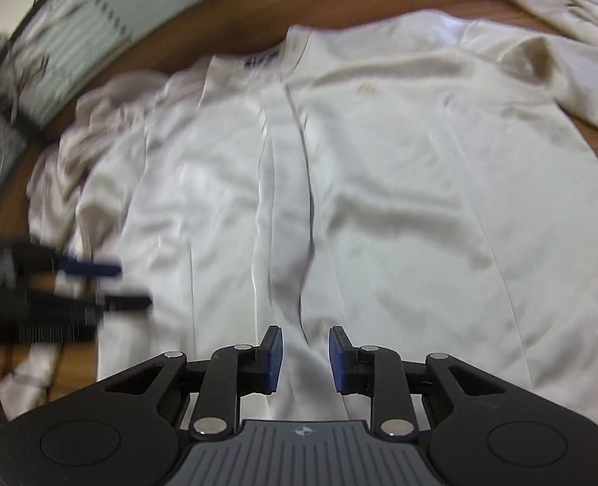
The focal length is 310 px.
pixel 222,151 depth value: 343 mm
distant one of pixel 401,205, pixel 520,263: pixel 401,205
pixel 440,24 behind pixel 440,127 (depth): 70 mm
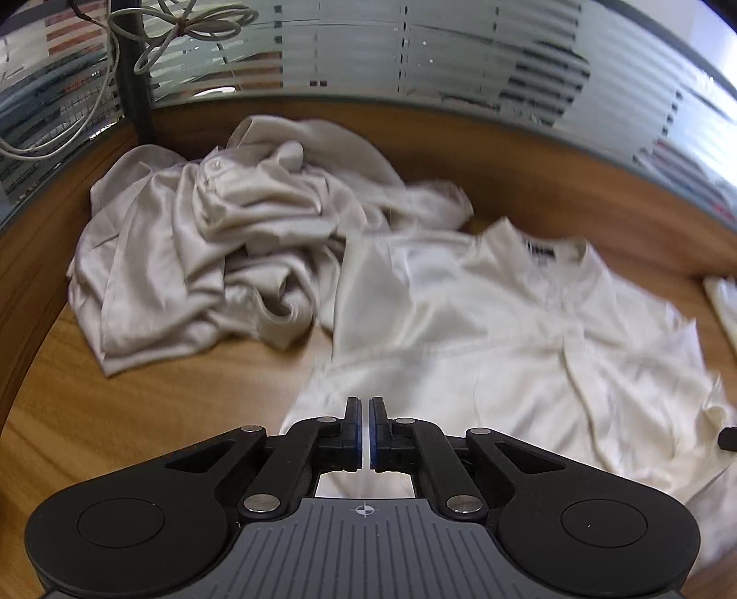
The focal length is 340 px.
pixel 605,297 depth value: 346 mm
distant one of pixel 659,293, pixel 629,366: pixel 659,293
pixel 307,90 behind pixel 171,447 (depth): 118 mm
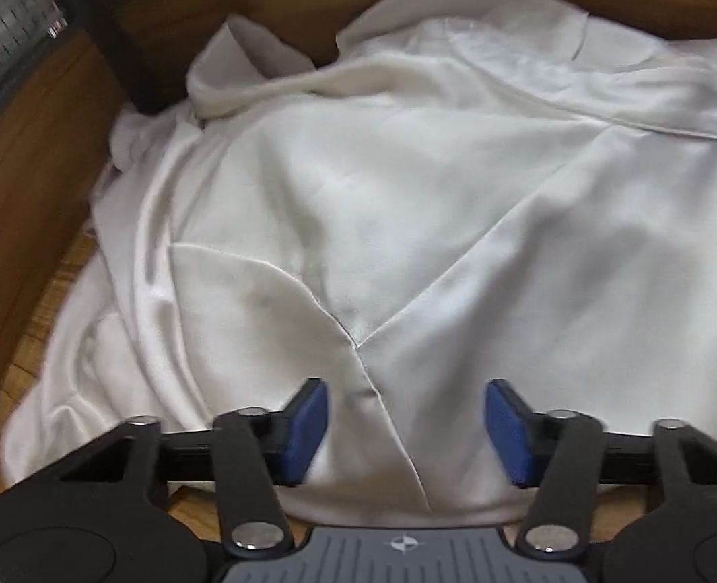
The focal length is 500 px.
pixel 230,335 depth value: 197 mm
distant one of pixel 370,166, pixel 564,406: pixel 370,166
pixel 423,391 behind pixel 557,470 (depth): 94 mm
